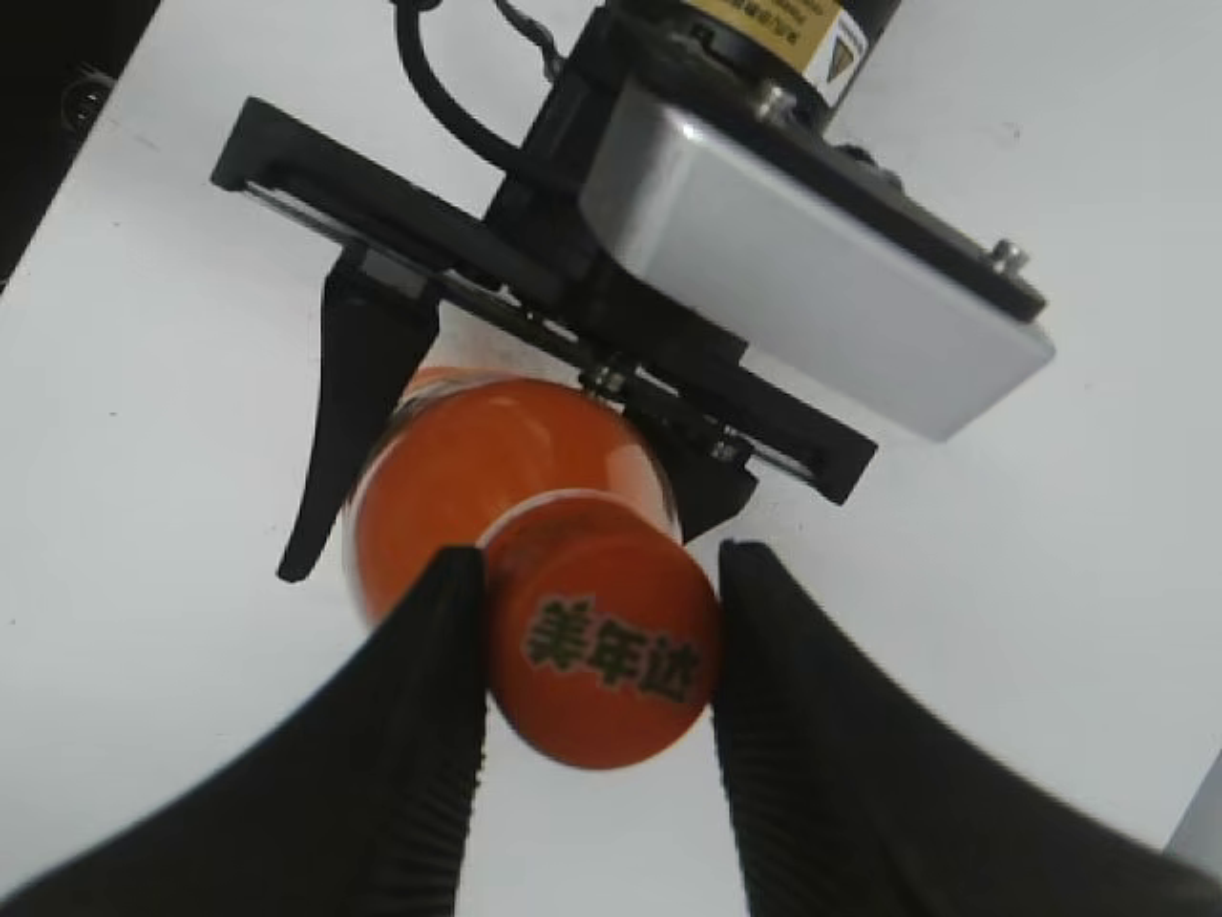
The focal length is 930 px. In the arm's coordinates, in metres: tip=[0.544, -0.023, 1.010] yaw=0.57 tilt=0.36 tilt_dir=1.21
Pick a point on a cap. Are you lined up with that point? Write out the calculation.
Cap: at (608, 660)
Going straight down, the gripper lands at: (606, 620)
Error right in the image ≈ -0.003 m
Error up in the image ≈ 0.001 m
Image right, in the arm's axes = (cos(yaw), sin(yaw)) = (cos(0.57), sin(0.57)) = (0.842, 0.540)
Image up, in the arm's axes = (-sin(yaw), cos(yaw)) = (-0.540, 0.842)
Move = error right × image right + error up × image up = -0.003 × (0.842, 0.540) + 0.001 × (-0.540, 0.842) = (-0.003, -0.001) m
Target = tip + move = (0.544, -0.023) + (-0.003, -0.001) = (0.541, -0.024) m
Distance to move = √((-0.003)² + (-0.001)²) = 0.003 m
Lined up (within 0.02 m)? 0.003 < 0.02, so yes
